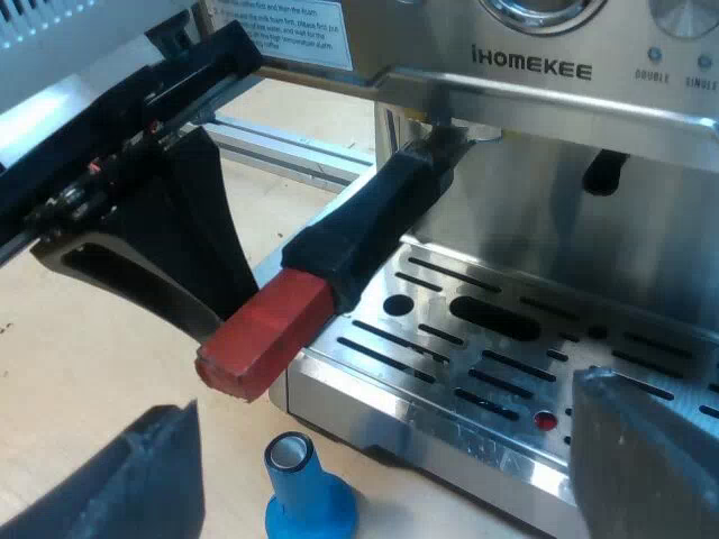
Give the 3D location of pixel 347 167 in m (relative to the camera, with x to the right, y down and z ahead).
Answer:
(-0.019, -0.100, 0.600)

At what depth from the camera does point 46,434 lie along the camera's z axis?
0.454 m

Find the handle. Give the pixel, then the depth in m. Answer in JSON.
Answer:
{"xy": [358, 234], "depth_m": 0.245}

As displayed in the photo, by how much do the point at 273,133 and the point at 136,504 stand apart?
612 millimetres

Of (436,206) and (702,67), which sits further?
(436,206)

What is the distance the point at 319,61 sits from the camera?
10.35 inches

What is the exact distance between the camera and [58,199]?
7.68 inches

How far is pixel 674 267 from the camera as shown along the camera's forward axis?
359mm

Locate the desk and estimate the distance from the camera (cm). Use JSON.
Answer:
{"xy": [79, 371], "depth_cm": 49.5}

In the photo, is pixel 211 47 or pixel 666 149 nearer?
pixel 666 149

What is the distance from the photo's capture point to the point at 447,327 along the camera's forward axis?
0.398m

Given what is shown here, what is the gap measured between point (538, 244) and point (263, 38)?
205 mm

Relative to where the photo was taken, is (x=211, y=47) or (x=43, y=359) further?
(x=43, y=359)

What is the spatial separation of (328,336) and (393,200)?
163 millimetres

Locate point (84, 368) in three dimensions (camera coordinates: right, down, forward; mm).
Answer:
(-204, 62, 496)

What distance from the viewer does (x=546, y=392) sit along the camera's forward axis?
1.165ft

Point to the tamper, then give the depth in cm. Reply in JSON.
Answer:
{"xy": [306, 500], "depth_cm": 34.2}

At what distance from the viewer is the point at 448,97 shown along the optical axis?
238 millimetres

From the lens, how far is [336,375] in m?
0.385

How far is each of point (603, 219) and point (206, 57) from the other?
0.229m
